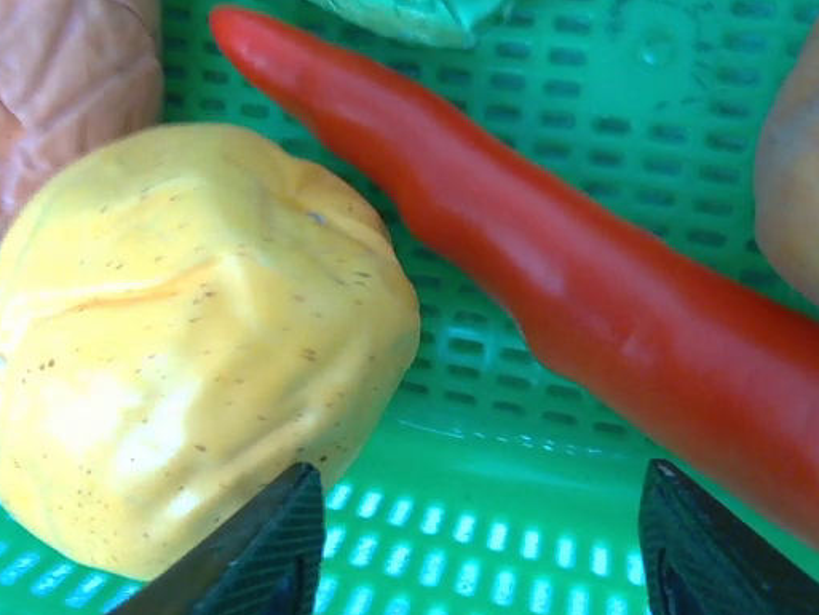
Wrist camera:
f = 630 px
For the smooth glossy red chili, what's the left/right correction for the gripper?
right by 0.025 meters

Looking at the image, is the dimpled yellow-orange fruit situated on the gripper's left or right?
left

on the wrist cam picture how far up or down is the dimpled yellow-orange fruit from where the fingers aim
up by 0.027 meters

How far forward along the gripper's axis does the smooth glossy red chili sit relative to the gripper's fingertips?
0.026 meters

